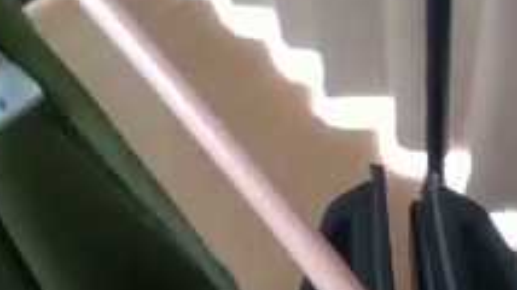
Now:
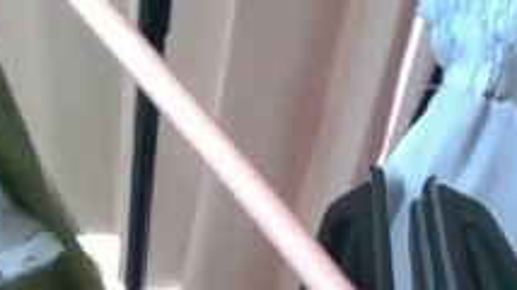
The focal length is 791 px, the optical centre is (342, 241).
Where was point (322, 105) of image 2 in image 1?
out of view
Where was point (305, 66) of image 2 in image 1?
out of view
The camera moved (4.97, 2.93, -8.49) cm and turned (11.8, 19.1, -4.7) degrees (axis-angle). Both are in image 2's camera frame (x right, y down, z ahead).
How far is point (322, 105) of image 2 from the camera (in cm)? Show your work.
Same point in image 1: out of view, so can't triangulate
Estimated depth ~ 84.2 cm
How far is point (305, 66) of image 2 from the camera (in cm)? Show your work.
Same point in image 1: out of view, so can't triangulate
Estimated depth ~ 80.8 cm
